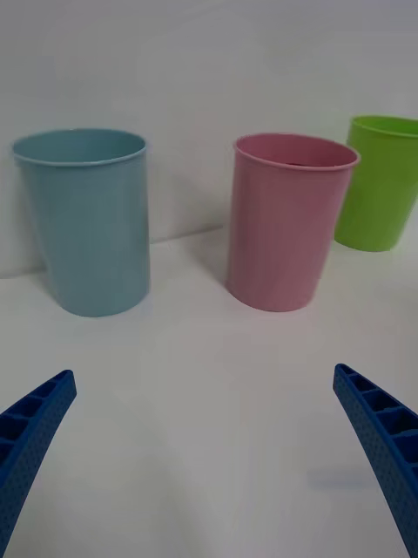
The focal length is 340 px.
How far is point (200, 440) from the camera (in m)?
0.34
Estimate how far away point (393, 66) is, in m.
0.71
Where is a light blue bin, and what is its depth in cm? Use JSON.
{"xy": [87, 227], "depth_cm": 40.9}
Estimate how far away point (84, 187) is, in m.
0.38
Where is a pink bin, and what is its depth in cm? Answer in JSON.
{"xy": [288, 222], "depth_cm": 42.5}
